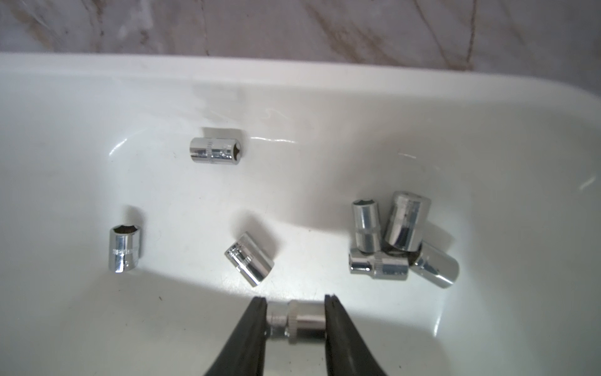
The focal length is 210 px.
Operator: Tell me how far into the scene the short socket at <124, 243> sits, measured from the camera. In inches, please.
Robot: ~5.3 inches
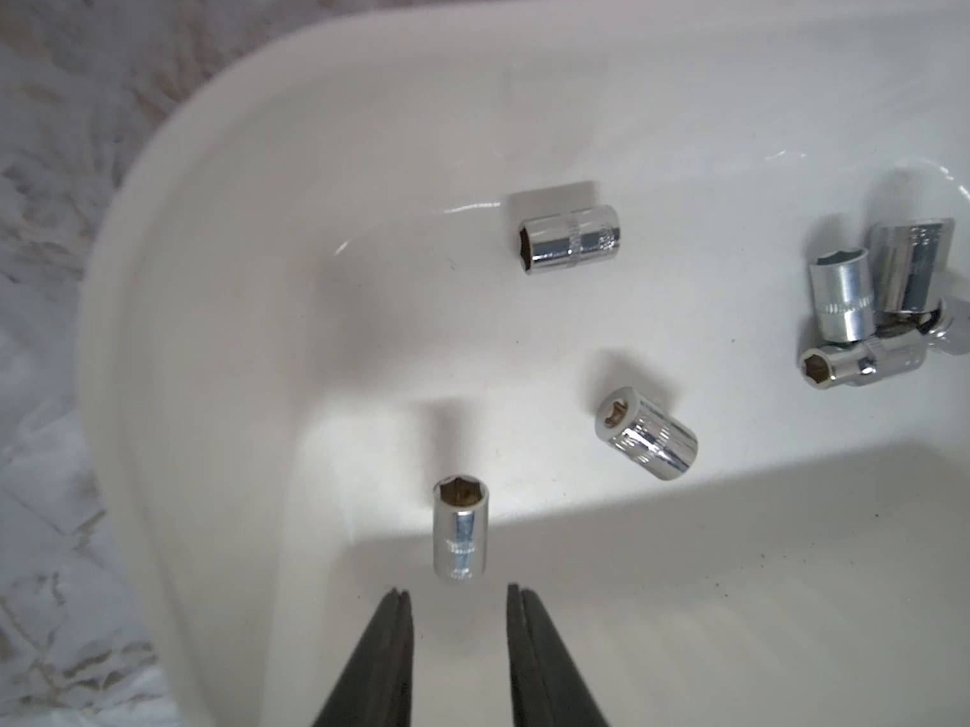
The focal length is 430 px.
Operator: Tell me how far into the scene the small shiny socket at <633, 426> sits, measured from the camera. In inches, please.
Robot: ~5.0 inches
